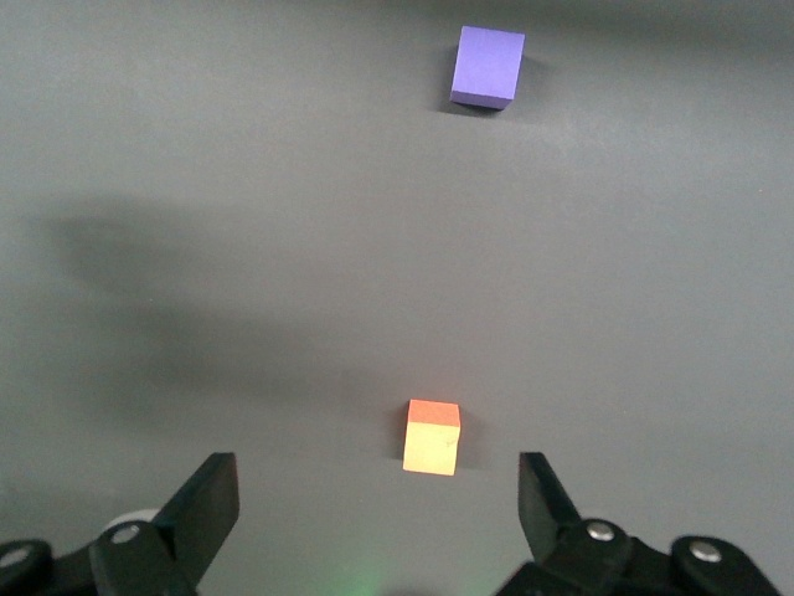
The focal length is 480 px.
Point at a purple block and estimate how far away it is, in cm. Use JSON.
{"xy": [489, 55], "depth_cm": 46.0}
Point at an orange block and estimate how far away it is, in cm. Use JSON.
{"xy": [434, 421], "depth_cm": 54.9}
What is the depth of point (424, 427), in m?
0.543
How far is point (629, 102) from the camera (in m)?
0.512
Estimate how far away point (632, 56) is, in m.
0.503
